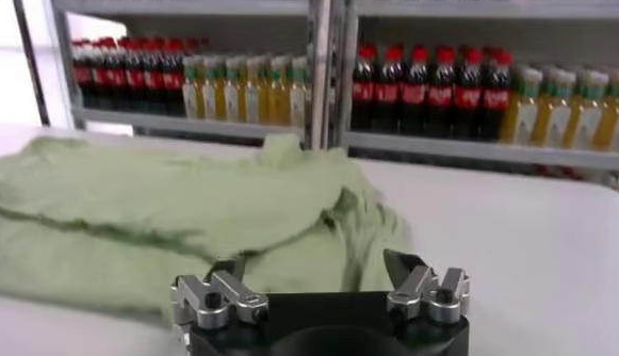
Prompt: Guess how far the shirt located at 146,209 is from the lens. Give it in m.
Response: 0.395m.

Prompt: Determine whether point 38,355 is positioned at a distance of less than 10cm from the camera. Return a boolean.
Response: False

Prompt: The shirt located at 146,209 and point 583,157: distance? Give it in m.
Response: 1.015m.

